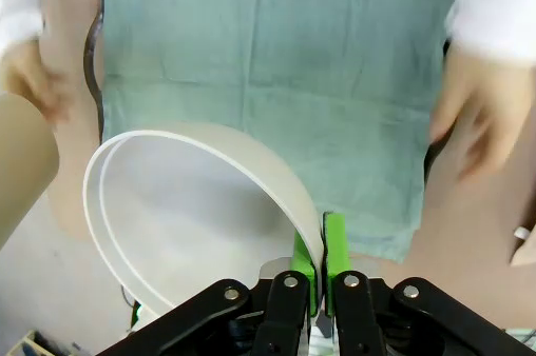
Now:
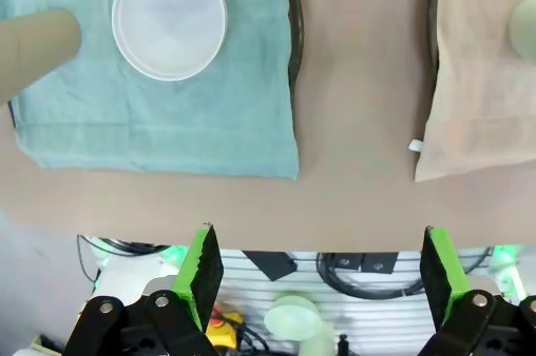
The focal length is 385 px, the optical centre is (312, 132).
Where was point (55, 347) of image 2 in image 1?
[47, 346]
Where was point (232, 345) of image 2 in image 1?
out of view
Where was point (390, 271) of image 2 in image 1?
hidden
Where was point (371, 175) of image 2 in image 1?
[473, 255]
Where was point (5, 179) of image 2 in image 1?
[69, 190]
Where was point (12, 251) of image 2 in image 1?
[26, 245]
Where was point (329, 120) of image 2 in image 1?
[449, 199]
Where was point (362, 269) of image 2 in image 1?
hidden
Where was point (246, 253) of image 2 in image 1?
hidden
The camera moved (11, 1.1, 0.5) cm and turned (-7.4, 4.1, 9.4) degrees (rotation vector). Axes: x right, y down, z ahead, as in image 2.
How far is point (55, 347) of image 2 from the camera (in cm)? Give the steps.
Match in image 1: (47, 346)
Lens distortion: too large to triangulate
Estimated depth: about 238.6 cm
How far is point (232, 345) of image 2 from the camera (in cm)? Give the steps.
Match in image 1: out of view, so can't triangulate
Estimated depth: about 70.5 cm
